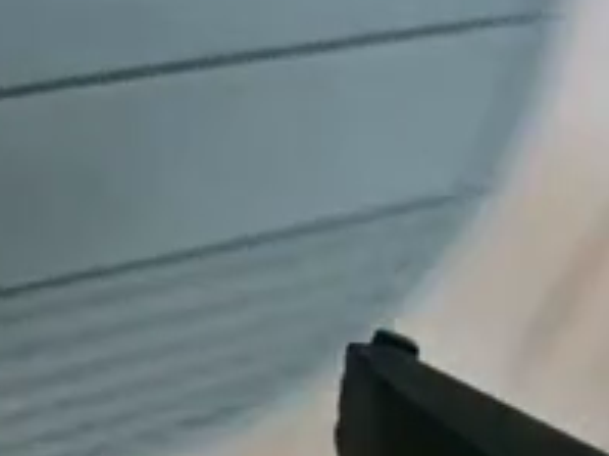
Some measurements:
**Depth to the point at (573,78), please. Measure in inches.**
8.4 inches

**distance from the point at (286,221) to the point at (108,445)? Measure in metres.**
0.051 metres

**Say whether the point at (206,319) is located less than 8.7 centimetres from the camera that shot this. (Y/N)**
N

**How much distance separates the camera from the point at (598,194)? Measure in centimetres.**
22.3 centimetres

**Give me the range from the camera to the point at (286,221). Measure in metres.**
0.182 metres

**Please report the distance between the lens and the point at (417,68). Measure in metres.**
0.190 metres

